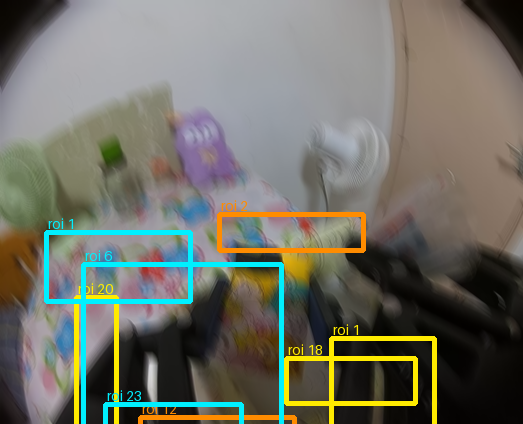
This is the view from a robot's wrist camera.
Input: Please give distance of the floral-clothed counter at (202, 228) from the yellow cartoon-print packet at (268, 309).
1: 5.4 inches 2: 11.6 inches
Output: 2
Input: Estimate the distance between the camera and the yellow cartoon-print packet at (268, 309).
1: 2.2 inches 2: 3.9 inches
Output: 2
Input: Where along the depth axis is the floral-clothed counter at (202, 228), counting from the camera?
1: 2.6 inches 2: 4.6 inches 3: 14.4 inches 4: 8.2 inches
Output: 3
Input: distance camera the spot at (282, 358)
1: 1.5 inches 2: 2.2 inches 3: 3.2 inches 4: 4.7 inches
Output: 3
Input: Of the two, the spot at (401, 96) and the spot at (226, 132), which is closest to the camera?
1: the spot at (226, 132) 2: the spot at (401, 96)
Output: 1
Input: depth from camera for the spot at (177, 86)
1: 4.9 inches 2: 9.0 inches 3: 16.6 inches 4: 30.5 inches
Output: 3
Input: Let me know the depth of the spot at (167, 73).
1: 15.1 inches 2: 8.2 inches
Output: 1
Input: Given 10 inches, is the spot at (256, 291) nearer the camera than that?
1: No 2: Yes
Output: 2
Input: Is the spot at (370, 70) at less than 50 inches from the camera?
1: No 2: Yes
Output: 2
